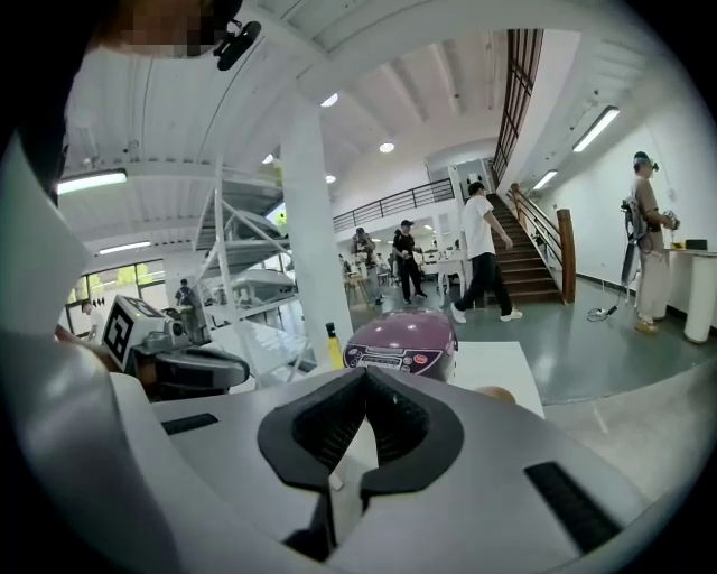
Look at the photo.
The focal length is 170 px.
Prompt: Determine whether the spot at (455, 260) or the rice cooker at (400, 341) is closer to the camera.
Response: the rice cooker at (400, 341)

Prompt: How do the spot at (261, 155) and the spot at (350, 128) compare, which is closer to the camera?
Response: the spot at (261, 155)

Prompt: I need to know if the spot at (270, 293) is closer than 50 cm to the camera.
Response: no

Prompt: Report the point-to-point distance between the spot at (261, 155) and the spot at (270, 293).
Response: 166 cm

Prompt: I want to know how far the rice cooker at (400, 341) is from the spot at (241, 155).
Response: 258 cm

Prompt: Please tell me whether the spot at (475, 145) or the spot at (335, 308) is farther from the camera.
Response: the spot at (475, 145)

